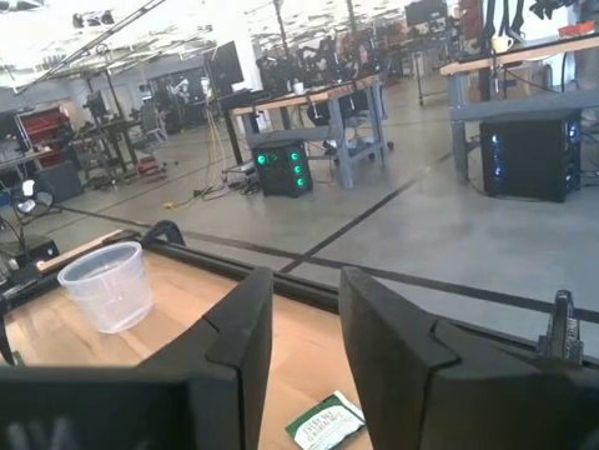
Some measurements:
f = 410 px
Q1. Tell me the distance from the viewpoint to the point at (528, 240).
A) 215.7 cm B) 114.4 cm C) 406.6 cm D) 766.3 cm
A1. A

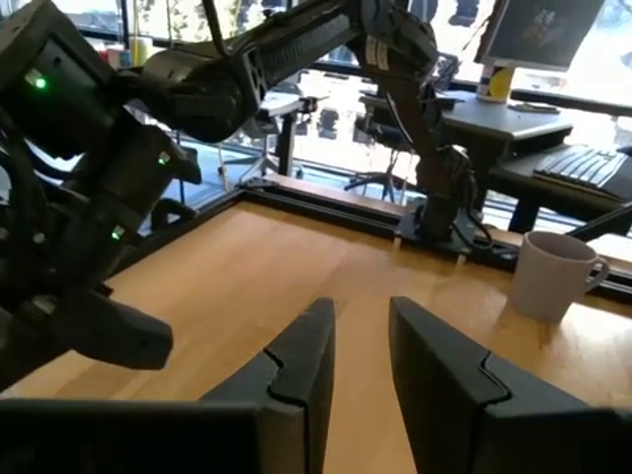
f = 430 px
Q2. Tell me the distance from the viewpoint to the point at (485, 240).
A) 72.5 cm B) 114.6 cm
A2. A

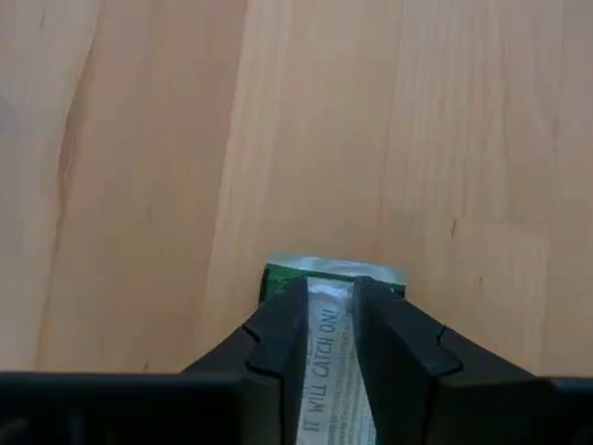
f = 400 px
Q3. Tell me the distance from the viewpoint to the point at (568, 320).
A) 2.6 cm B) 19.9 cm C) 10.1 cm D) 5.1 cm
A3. C

